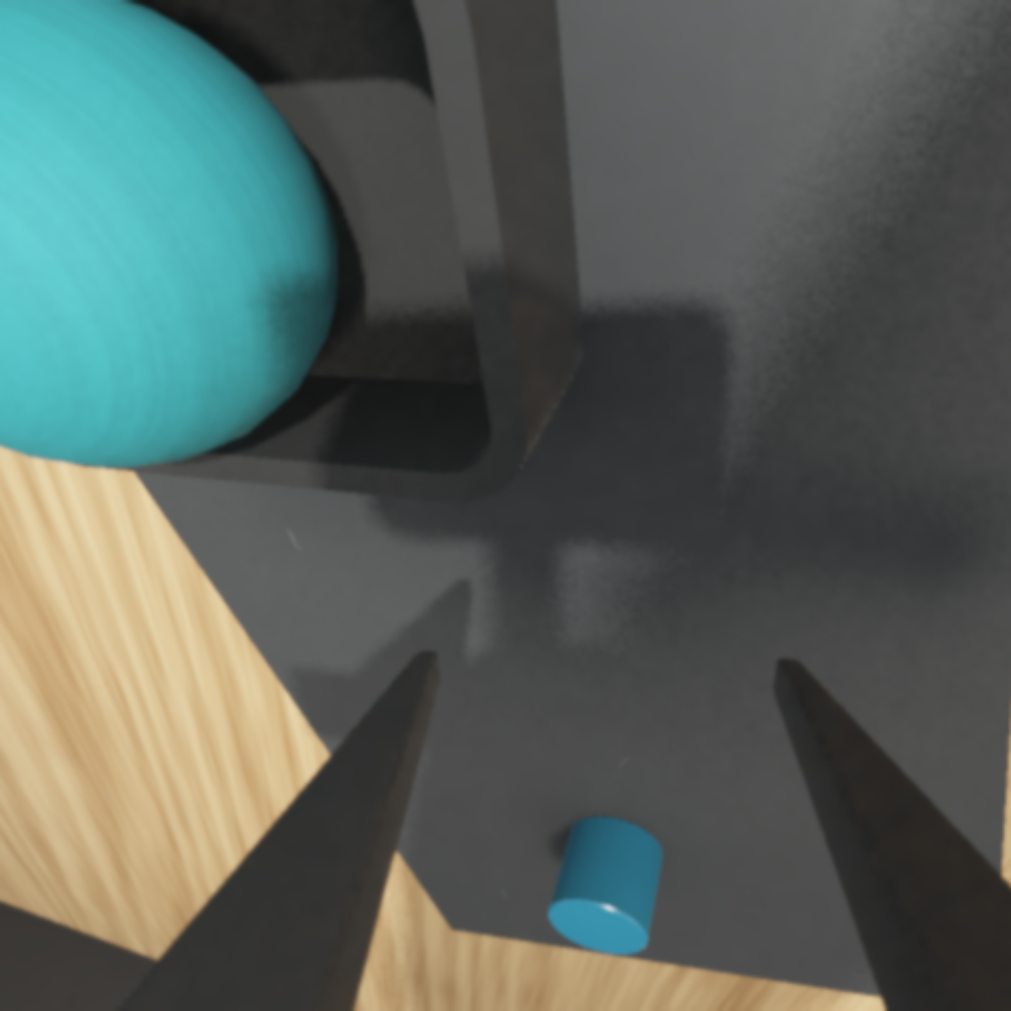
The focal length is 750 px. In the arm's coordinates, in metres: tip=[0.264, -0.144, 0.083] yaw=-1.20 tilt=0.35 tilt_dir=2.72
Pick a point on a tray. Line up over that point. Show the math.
Tray: at (392, 230)
Going straight down, the gripper lands at: (664, 477)
Offset right in the picture ≈ -0.054 m
Offset up in the picture ≈ 0.047 m
Picture right, in the arm's axes = (cos(yaw), sin(yaw)) = (cos(-1.20), sin(-1.20)) = (0.362, -0.932)
Picture up, in the arm's axes = (-sin(yaw), cos(yaw)) = (0.932, 0.362)
Move = offset right · picture right + offset up · picture up = -0.054 · (0.362, -0.932) + 0.047 · (0.932, 0.362) = (0.024, 0.067) m
Goal = tip + move = (0.264, -0.144) + (0.024, 0.067) = (0.288, -0.077) m
Distance to move = √(0.024² + 0.067²) = 0.071 m
Lined up to begin with (within 0.02 m)? 0.071 ≥ 0.02, so no
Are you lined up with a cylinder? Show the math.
Cylinder: at (607, 885)
Going straight down, the gripper lands at: (664, 477)
Offset right in the picture ≈ -0.001 m
Offset up in the picture ≈ -0.134 m
Picture right, in the arm's axes = (cos(yaw), sin(yaw)) = (cos(-1.20), sin(-1.20)) = (0.362, -0.932)
Picture up, in the arm's axes = (-sin(yaw), cos(yaw)) = (0.932, 0.362)
Move = offset right · picture right + offset up · picture up = -0.001 · (0.362, -0.932) + (-0.134) · (0.932, 0.362) = (-0.125, -0.048) m
Goal = tip + move = (0.264, -0.144) + (-0.125, -0.048) = (0.139, -0.192) m
Distance to move = √((-0.125)² + (-0.048)²) = 0.134 m
Lined up (within 0.02 m)? 0.134 ≥ 0.02, so no
